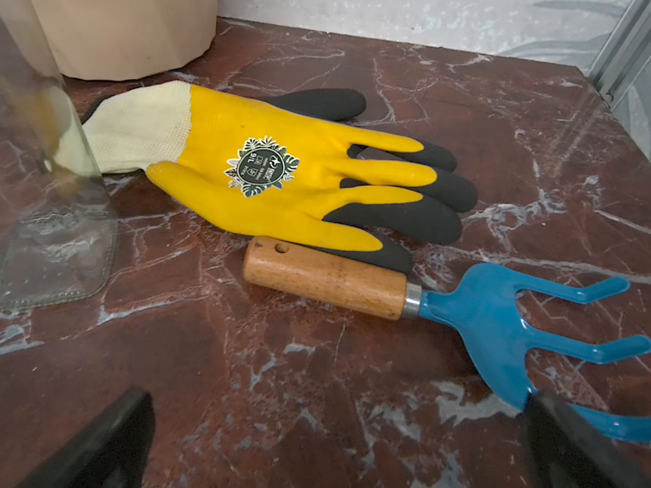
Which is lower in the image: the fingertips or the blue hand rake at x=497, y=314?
The fingertips.
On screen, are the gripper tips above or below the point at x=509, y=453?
Above.
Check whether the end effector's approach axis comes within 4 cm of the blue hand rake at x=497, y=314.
No.
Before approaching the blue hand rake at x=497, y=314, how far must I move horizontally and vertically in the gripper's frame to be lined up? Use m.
Right by 0.081 m and down by 0.052 m.
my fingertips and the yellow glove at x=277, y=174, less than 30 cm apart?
Yes.
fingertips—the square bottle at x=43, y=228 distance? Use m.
0.145 m.
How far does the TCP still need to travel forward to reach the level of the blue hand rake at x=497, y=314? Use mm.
84 mm.
